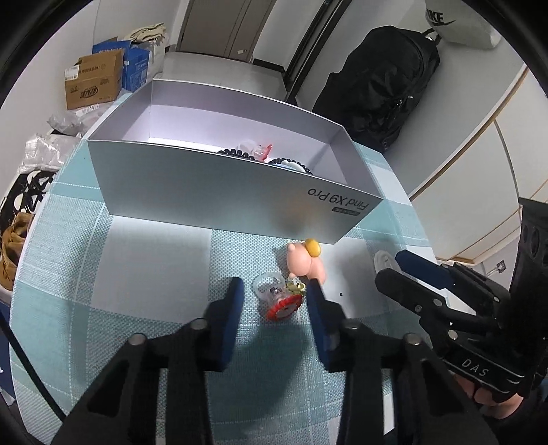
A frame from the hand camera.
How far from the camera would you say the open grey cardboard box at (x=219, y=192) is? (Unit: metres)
0.110 m
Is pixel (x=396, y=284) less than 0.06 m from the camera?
no
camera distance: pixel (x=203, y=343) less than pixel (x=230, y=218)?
yes
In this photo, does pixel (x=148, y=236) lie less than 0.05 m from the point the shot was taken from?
no
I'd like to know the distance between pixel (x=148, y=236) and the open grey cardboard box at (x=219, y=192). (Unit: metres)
0.057 m
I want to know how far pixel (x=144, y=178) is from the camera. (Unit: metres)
0.094 m
